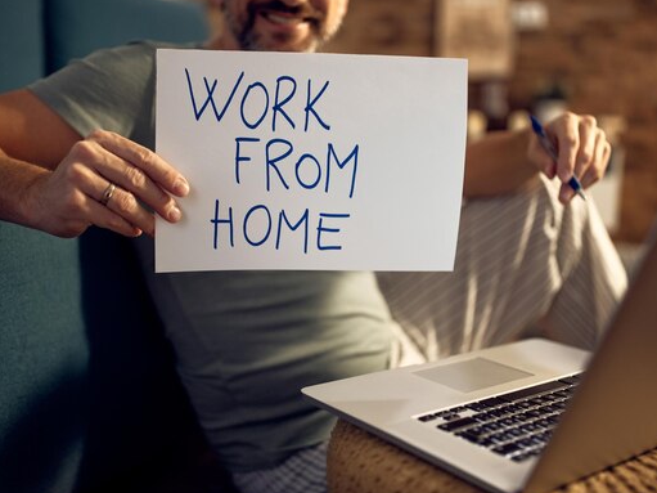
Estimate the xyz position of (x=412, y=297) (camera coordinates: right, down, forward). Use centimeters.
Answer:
(13, 8, 104)

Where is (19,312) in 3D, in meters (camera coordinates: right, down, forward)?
(-0.32, 0.07, 0.68)

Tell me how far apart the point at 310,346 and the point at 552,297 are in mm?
381

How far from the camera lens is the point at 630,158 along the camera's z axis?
3.50 meters

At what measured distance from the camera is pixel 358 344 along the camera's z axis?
88 cm

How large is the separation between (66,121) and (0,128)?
0.24 feet

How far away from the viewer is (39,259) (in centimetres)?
70

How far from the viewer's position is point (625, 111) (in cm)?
349

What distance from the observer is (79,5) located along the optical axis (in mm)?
1087

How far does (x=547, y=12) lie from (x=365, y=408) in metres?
3.46

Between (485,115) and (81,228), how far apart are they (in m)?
3.24

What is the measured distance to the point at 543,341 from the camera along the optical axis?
29.5 inches

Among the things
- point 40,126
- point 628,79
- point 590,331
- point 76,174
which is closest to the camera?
point 76,174

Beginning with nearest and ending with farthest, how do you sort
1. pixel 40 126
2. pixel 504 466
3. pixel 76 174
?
pixel 504 466 → pixel 76 174 → pixel 40 126

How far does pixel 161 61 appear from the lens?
0.61m

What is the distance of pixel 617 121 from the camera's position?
11.2 feet

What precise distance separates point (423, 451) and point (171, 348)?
553 millimetres

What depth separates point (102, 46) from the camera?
1120mm

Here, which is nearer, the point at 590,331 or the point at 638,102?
the point at 590,331

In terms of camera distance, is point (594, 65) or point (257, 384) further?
point (594, 65)

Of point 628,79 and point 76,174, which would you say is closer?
point 76,174

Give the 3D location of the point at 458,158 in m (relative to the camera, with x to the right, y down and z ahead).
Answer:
(0.13, -0.09, 0.68)

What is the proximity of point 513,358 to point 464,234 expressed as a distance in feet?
1.10
